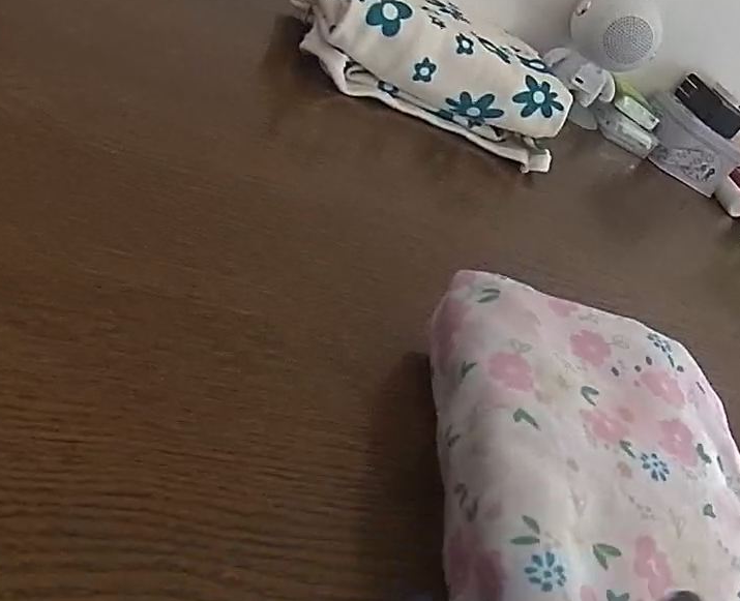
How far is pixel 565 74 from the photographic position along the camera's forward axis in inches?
26.26

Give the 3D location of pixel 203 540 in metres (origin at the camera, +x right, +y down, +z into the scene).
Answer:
(-0.041, 0.055, 0.174)

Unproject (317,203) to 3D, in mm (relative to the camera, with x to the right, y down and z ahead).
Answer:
(-23, -41, 322)

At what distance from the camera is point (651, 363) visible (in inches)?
9.21

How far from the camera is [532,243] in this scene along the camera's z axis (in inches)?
15.85

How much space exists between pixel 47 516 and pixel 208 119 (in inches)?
8.32

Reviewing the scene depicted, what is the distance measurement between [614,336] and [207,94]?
0.721 ft

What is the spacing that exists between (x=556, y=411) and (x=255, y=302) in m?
0.106

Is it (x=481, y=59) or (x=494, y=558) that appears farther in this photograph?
(x=481, y=59)

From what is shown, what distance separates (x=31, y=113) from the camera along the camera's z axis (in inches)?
10.67

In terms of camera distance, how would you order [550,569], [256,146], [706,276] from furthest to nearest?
[706,276], [256,146], [550,569]

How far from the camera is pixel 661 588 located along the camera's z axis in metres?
0.160

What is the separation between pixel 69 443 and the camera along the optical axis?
0.579 ft

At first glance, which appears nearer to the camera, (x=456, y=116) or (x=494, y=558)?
(x=494, y=558)

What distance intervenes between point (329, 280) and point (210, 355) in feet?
0.228

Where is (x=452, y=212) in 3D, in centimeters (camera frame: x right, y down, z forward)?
(4.0, -4.4, 38.2)

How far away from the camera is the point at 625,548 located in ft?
0.547

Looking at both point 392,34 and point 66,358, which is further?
point 392,34

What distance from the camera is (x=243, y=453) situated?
202 mm

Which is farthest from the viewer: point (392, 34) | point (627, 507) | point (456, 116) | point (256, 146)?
point (456, 116)

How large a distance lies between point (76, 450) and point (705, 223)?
0.610 m

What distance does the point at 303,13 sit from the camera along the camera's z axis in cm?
48.4

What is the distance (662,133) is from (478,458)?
0.627 meters
